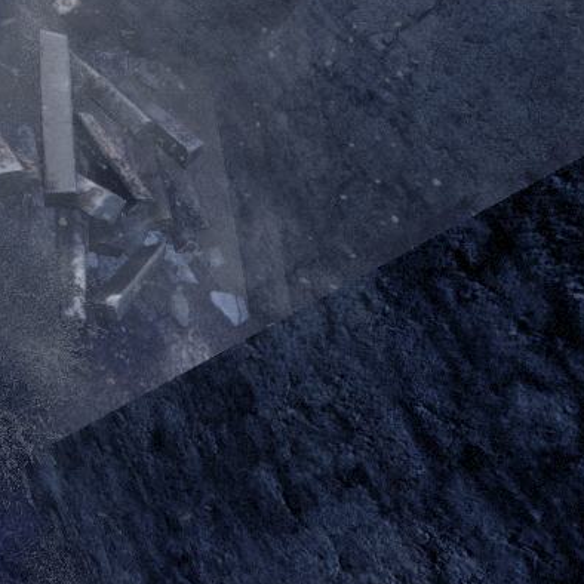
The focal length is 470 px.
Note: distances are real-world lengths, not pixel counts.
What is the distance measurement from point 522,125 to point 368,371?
2634mm

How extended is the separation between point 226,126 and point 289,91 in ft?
2.45

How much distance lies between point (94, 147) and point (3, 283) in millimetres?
1465

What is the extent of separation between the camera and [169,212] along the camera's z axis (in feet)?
13.1

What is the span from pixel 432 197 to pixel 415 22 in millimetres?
1281

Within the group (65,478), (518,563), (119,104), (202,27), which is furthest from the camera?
(202,27)

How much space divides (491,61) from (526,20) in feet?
0.97

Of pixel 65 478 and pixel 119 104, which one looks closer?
pixel 65 478

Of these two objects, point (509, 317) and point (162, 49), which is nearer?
point (509, 317)

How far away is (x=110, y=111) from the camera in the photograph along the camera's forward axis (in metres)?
3.75

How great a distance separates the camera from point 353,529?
1558 millimetres

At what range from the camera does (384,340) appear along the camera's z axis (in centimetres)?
137

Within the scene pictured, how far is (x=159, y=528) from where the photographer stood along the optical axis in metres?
2.05

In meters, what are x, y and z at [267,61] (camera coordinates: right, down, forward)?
(-0.23, -2.07, 4.05)

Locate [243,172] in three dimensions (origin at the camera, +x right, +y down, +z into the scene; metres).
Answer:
(-0.47, -1.15, 4.41)

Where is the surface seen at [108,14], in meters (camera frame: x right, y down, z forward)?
(-1.71, -2.60, 3.98)

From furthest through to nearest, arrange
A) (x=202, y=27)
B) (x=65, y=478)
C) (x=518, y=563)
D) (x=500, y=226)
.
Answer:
1. (x=202, y=27)
2. (x=65, y=478)
3. (x=518, y=563)
4. (x=500, y=226)

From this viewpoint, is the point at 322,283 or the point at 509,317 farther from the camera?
the point at 322,283

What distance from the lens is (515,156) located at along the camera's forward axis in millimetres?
3343

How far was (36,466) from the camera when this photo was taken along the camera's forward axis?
251 cm

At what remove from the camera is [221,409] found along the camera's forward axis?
173 centimetres

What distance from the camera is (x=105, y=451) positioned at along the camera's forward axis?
2149 millimetres

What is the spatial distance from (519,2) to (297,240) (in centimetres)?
232
